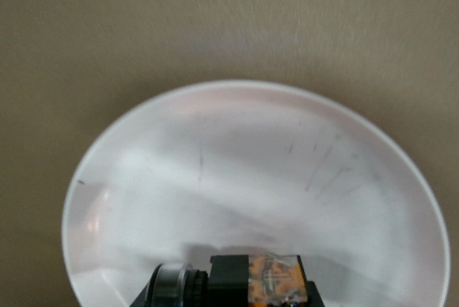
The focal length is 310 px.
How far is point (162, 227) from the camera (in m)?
0.16
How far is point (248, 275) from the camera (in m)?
0.13
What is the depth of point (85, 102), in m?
0.15
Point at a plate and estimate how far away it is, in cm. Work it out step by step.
Position in the image: (227, 166)
Edges: (67, 194), (441, 216)
Span in pixels = √((441 − 67)² + (216 − 194)²) = 375 px
True span ≈ 16.7 cm
Distance = focal length × true span ÷ span in pixels = 310 × 16.7 ÷ 375 = 13.8 cm
